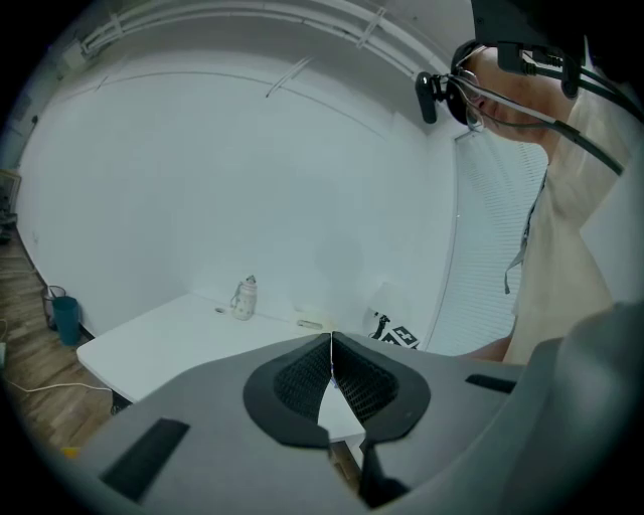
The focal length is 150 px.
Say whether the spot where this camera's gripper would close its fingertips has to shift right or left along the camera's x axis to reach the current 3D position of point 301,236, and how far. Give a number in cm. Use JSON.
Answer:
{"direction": "left", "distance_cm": 14.0}

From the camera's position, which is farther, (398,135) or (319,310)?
(398,135)

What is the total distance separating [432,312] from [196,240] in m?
1.34

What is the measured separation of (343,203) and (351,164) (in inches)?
10.22

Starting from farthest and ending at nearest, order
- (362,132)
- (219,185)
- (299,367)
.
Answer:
(362,132)
(219,185)
(299,367)

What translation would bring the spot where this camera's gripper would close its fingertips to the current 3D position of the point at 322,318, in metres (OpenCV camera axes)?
(-0.038, 0.270, 0.667)

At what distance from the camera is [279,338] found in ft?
2.15

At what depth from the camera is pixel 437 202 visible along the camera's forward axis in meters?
0.96

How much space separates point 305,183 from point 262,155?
0.916 feet

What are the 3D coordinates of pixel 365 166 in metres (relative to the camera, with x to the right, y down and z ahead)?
(0.226, -0.549, 0.838)

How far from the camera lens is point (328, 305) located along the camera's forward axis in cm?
78.5

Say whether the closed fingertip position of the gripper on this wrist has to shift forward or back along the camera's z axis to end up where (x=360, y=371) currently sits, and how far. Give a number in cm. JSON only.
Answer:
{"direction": "back", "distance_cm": 3.7}

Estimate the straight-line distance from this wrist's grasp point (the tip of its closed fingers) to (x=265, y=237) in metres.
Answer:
0.68

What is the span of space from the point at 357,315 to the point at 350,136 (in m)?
1.09

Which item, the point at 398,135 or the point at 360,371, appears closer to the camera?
the point at 360,371

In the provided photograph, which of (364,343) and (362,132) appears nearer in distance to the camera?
(364,343)

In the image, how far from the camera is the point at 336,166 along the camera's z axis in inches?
31.05

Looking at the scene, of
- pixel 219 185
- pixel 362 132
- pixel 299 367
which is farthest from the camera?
pixel 362 132

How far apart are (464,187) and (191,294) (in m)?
1.73

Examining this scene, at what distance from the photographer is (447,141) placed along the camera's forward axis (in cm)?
91.1

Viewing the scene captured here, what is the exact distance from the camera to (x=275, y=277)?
712 mm

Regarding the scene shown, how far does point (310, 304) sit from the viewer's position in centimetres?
75.9

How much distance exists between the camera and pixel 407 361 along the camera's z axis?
0.204 feet

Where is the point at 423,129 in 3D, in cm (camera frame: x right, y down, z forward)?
(84.7, -114.6, 100.4)

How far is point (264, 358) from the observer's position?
6.6 centimetres

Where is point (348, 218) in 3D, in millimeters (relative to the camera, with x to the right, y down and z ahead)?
(109, -206, 808)

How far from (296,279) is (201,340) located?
1.550 feet
